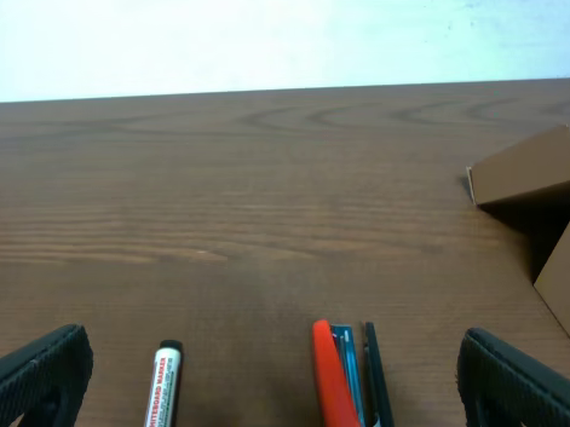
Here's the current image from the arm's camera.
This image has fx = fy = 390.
<question>gap between jaw tips and the whiteboard marker near (162, 398), in centimetres?</question>
<answer>16.3</answer>
